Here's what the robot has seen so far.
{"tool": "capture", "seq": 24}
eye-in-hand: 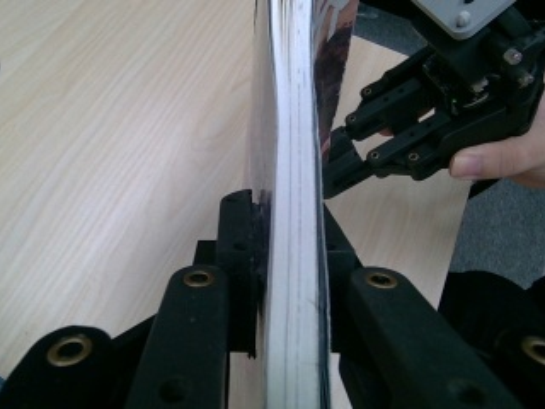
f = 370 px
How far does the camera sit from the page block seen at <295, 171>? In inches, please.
approx. 3.1 inches
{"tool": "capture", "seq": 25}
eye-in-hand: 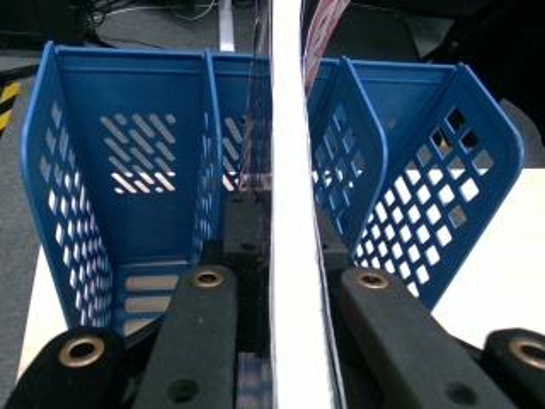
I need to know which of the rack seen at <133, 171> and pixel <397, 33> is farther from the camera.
pixel <397, 33>
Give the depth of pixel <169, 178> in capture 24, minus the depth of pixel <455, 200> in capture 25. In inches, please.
3.3 inches
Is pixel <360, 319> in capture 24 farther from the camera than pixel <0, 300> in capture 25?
no
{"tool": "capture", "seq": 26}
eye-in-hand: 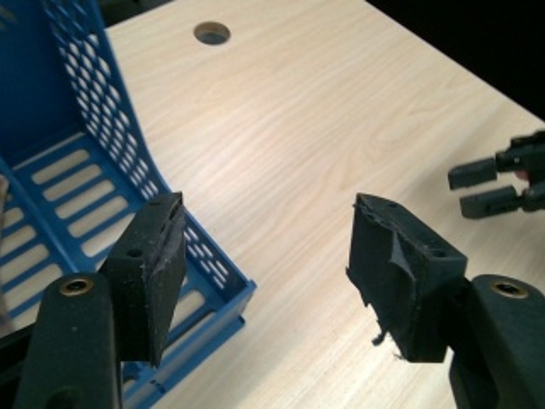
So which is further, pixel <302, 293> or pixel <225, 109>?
pixel <225, 109>
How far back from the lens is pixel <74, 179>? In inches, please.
approx. 13.8 inches
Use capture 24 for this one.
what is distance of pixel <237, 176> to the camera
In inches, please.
approx. 13.9 inches
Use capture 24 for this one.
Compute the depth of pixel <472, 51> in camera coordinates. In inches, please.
approx. 7.7 inches
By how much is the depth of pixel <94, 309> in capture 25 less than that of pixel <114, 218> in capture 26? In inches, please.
2.5 inches
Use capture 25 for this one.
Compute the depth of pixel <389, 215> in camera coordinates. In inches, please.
approx. 13.1 inches
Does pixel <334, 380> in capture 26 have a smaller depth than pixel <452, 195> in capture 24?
yes
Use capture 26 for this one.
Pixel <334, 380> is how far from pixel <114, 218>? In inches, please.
approx. 9.5 inches
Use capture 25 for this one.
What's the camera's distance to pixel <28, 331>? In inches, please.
approx. 13.5 inches
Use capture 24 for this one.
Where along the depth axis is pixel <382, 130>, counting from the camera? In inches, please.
approx. 10.5 inches
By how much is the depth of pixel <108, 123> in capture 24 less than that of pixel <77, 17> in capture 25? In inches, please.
44.9 inches
